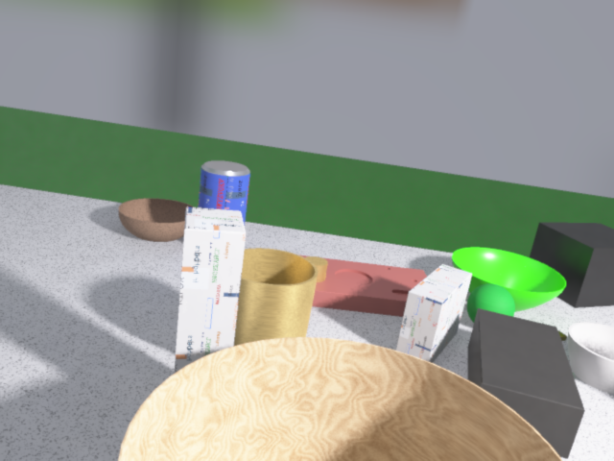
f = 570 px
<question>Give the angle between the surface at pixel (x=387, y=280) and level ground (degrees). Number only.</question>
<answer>0</answer>
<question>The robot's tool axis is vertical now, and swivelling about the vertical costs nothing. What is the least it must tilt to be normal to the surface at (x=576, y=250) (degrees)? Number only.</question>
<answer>90</answer>
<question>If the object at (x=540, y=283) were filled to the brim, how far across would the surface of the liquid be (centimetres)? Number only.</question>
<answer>15</answer>
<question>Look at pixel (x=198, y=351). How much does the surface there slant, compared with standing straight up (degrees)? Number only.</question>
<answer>0</answer>
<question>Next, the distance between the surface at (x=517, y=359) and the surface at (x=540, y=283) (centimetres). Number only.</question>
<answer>30</answer>
